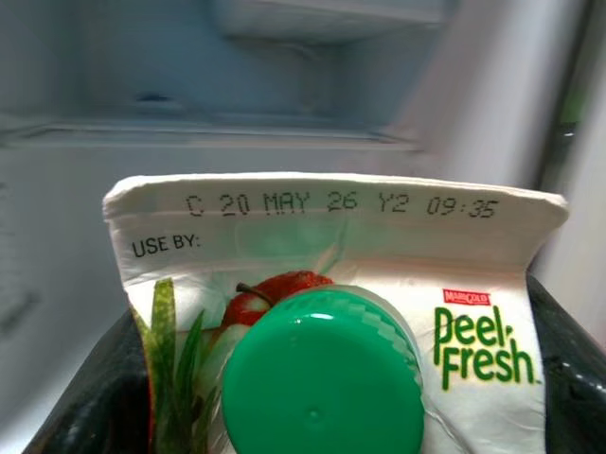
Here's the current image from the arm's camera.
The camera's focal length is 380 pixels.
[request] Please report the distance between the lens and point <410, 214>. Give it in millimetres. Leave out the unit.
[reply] 67
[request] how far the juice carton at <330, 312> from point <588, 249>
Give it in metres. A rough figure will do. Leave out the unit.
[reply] 0.23
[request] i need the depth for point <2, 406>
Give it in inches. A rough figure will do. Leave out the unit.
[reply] 10
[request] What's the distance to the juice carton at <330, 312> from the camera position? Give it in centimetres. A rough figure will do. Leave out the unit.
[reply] 6
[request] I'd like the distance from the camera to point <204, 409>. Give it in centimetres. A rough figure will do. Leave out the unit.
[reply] 7
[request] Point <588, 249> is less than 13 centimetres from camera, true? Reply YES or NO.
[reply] NO
